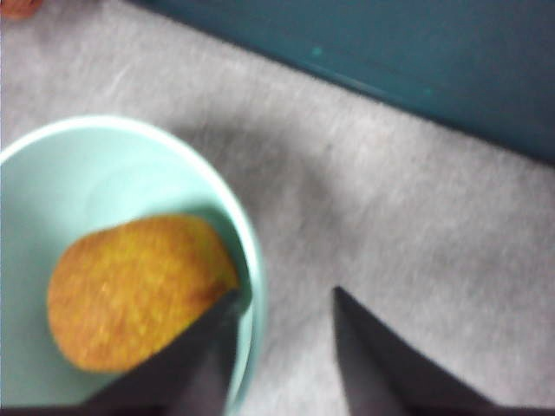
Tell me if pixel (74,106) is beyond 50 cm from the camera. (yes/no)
No
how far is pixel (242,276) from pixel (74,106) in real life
roughly 12.6 cm
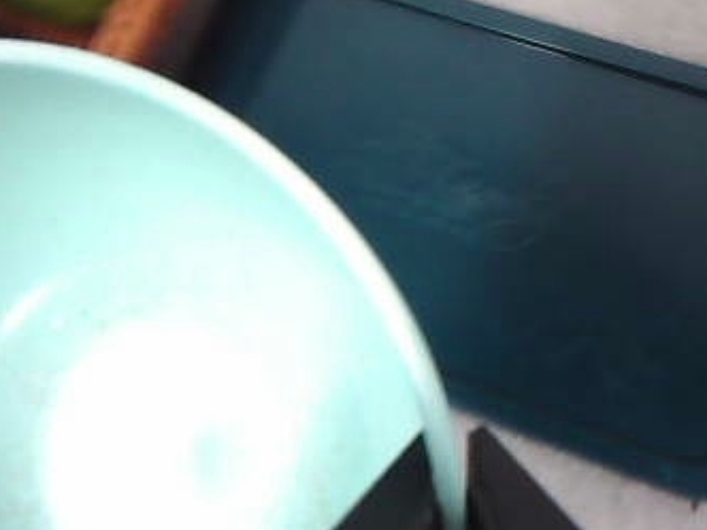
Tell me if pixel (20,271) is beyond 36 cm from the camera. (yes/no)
No
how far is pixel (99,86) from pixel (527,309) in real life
roughly 26.3 cm
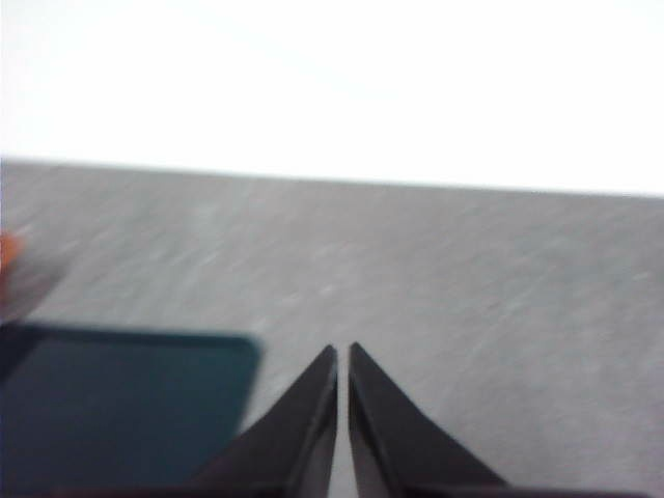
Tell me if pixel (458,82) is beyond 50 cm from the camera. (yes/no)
Yes
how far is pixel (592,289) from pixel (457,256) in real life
roughly 15.9 cm
